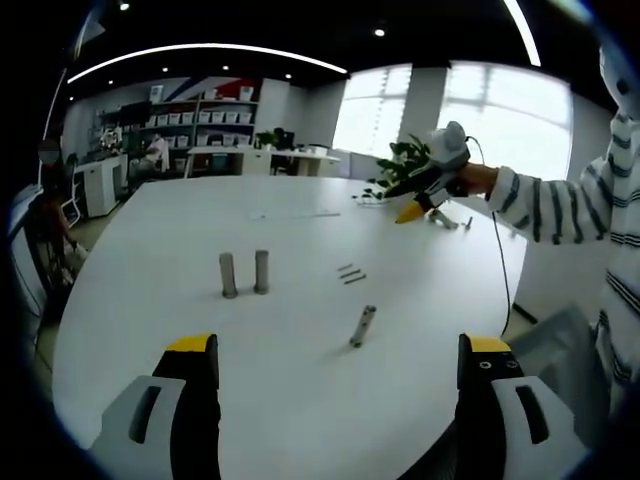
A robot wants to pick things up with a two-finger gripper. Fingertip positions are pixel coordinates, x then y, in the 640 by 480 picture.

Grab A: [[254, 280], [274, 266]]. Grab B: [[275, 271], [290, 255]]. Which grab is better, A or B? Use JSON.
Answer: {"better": "A", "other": "finger_hits_object"}

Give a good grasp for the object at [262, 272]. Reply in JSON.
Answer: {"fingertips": [[248, 271], [275, 271]]}

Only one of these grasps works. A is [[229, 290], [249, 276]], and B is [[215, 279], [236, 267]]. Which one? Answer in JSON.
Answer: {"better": "B", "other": "misses"}

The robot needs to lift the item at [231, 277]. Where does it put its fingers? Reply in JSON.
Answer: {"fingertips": [[213, 273], [242, 274]]}

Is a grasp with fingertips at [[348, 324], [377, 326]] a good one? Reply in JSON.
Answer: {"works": true}

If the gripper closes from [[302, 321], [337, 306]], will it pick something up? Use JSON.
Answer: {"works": false, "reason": "misses"}

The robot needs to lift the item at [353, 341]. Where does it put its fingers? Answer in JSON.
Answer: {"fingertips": [[346, 335], [377, 318]]}

